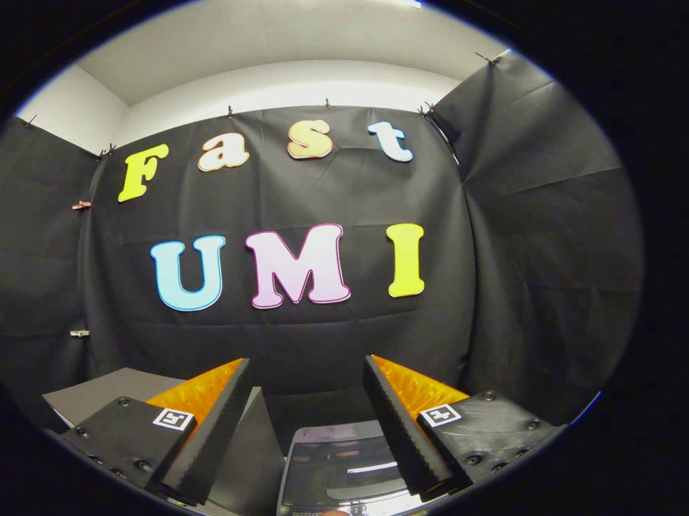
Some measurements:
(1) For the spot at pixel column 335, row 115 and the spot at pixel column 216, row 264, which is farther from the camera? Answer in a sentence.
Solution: The spot at pixel column 335, row 115 is further.
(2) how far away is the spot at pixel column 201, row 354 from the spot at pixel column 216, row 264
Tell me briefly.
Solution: Close to 40.8 cm.
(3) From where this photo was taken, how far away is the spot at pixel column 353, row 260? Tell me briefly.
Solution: Estimated at 84.6 cm.
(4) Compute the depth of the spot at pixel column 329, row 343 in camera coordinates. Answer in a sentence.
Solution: That's 79.2 cm.
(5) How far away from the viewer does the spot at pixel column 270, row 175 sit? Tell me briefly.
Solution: Approximately 84.0 cm.
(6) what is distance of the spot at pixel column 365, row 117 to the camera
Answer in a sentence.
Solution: It's 96.5 cm away.
